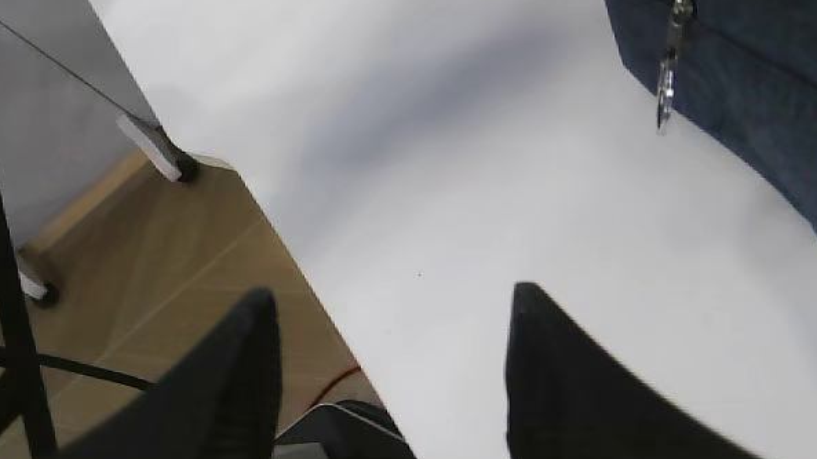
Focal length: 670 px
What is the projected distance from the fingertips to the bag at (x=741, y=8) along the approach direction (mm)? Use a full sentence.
Along the tool axis, the bag at (x=741, y=8) sits beyond the tool tip by 92 mm.
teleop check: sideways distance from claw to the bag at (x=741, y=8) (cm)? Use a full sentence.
The sideways correction needed to align the end effector with the bag at (x=741, y=8) is 10.1 cm right.
